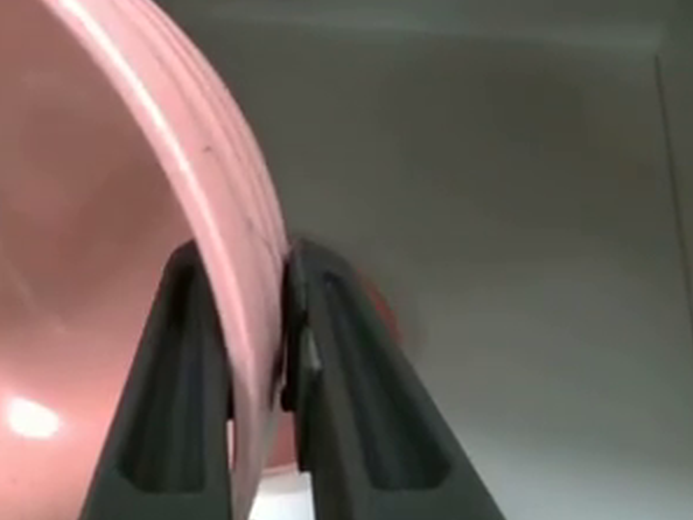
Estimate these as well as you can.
Operator: Please tell me whether the point at (246, 57) or the shelf at (605, 423) is farther from the camera. Reply in plain English.
Robot: The point at (246, 57), by depth.
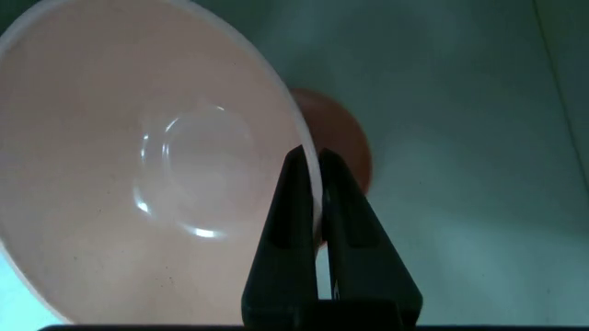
Operator: Please tell me whether the point at (273, 127) or the point at (120, 211) is farther from the camera. Reply in plain English.
Robot: The point at (120, 211), by depth.
